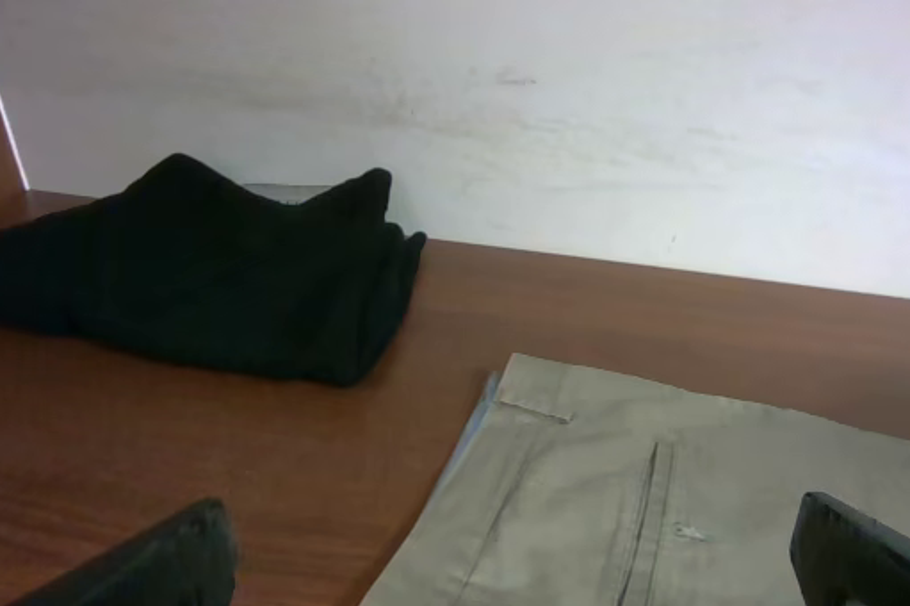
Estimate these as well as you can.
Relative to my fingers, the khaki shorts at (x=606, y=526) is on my right.
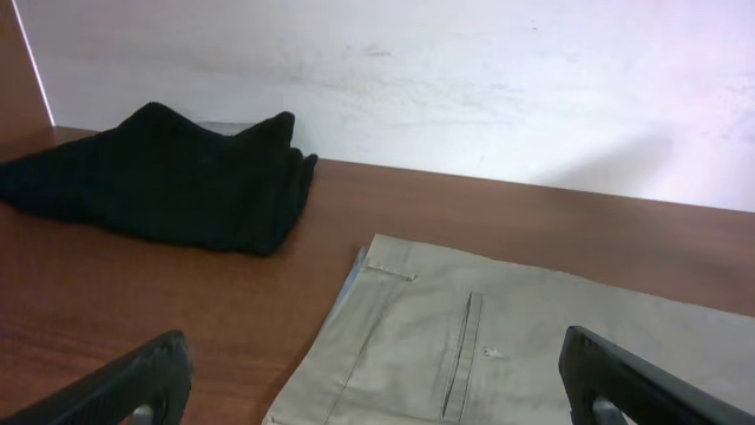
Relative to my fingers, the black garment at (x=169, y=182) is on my left.
